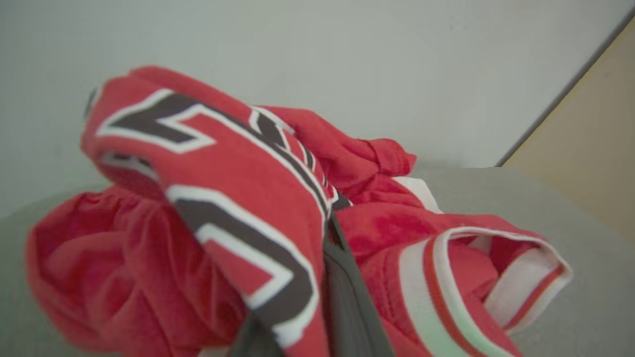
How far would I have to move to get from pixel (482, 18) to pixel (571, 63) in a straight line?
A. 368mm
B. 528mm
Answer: A.
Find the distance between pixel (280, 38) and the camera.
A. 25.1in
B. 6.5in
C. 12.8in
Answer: C.
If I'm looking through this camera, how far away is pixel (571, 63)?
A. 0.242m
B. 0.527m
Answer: B.
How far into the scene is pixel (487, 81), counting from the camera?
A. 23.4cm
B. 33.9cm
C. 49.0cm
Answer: C.
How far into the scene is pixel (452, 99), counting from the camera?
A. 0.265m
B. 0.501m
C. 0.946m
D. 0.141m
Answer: B.
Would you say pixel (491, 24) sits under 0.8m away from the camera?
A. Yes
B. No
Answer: A.
